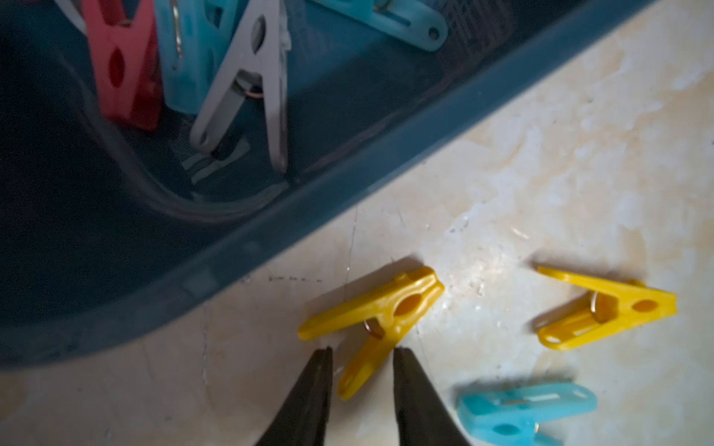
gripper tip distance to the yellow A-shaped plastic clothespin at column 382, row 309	21 mm
